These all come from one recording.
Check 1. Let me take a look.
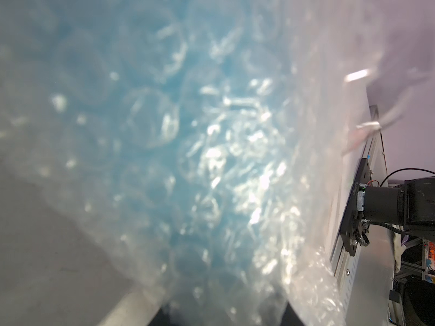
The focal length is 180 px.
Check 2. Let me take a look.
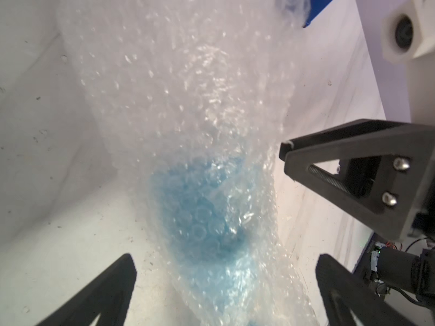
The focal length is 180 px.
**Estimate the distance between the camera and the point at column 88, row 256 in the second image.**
It's about 14.4 cm away.

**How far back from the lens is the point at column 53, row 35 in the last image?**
Maybe 13.6 cm.

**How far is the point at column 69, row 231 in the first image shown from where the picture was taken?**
Depth: 8.4 cm.

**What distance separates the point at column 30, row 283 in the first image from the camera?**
7.6 cm, roughly.

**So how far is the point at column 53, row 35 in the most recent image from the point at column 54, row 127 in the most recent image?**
It comes to 6.1 cm.

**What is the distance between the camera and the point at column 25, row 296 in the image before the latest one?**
7.5 cm from the camera.

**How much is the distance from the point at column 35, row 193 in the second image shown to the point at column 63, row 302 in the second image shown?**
It's about 7.4 cm.

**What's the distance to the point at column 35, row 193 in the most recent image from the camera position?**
13.2 cm or so.

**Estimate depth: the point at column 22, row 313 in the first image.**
Somewhere near 7.5 cm.

